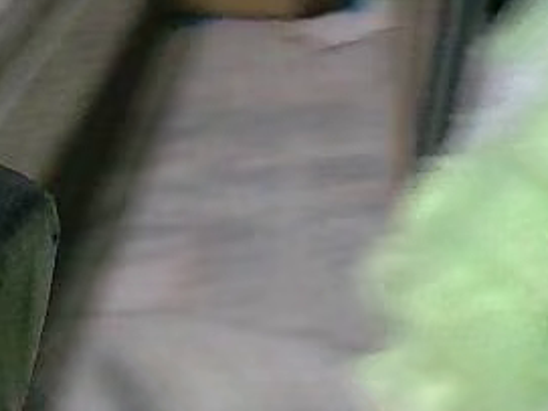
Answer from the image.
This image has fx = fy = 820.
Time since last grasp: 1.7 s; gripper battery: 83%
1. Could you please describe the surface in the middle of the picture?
It is a blurry, greyish surface with faint darker streaks.
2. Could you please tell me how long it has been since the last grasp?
It has been 1.7 s since the last grasp.
3. What is the depth value of the point at (478, 288)?
59.0 centimetres.
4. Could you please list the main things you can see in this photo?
Fluffy light green material, a greyish blurred surface, a dark object
5. Could you tell me how far apart the point at (1, 405) and the point at (478, 288) really are?
53.4 centimetres.
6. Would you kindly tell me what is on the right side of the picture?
Something fluffy and light green
